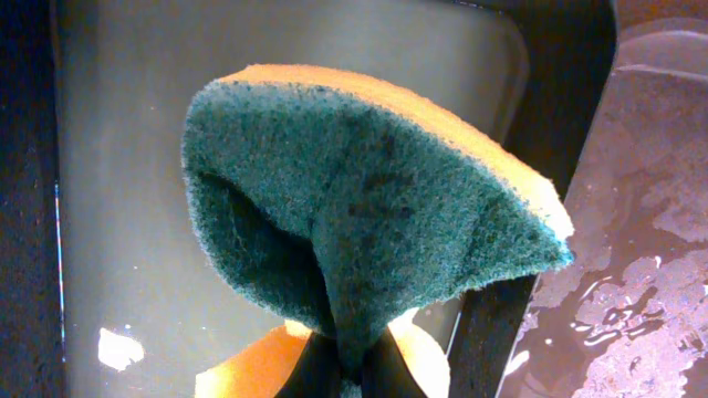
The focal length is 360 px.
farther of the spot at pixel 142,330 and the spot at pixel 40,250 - The spot at pixel 142,330
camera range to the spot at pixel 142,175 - 144 millimeters
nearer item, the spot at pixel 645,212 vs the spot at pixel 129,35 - The spot at pixel 129,35
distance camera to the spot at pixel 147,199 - 146 millimeters
